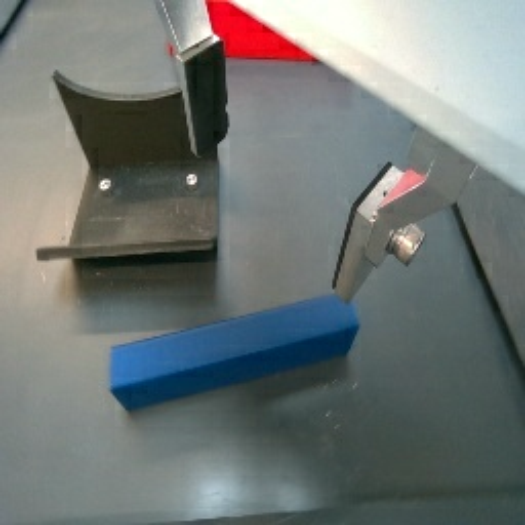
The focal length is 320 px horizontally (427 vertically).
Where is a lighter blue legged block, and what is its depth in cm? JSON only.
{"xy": [160, 370], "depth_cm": 18.4}
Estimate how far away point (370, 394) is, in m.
0.210
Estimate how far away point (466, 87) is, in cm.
6.0
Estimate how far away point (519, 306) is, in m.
0.218
